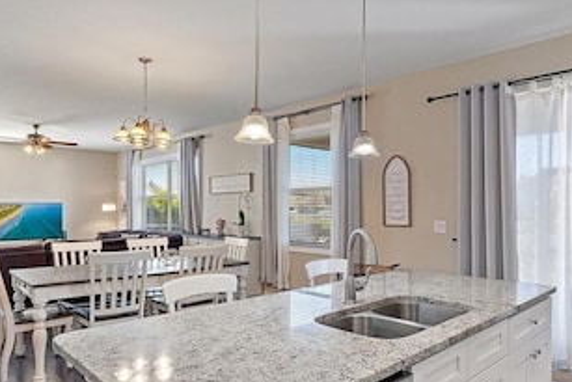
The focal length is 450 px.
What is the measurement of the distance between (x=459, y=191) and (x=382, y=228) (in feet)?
3.23

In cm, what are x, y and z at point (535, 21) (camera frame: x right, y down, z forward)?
(182, -122, 340)

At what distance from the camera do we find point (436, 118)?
172 inches

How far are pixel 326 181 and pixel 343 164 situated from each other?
0.53 m

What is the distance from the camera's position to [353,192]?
16.2 feet

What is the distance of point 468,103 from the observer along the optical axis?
13.3ft

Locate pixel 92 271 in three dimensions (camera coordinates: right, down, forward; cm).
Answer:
(-134, 56, 310)

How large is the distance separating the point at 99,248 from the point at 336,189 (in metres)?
2.65

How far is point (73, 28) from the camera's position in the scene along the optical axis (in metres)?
3.45

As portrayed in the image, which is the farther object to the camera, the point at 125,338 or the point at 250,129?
the point at 250,129

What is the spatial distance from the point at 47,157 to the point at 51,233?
1.60 meters

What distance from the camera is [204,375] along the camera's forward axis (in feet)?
3.88

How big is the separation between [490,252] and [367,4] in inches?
86.8

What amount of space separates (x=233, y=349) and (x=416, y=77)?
3.85 meters

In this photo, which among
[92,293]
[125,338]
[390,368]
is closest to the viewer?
[390,368]

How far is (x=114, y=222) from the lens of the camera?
1034 centimetres

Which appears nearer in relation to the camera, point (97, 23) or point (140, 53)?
point (97, 23)

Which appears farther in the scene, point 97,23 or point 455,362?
point 97,23

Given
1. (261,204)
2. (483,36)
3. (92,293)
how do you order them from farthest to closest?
(261,204) > (483,36) > (92,293)

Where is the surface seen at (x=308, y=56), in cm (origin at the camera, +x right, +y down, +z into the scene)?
(20, -118, 413)

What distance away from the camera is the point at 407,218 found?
4538 millimetres

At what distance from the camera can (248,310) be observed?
1896 mm

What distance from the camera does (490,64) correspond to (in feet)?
13.3
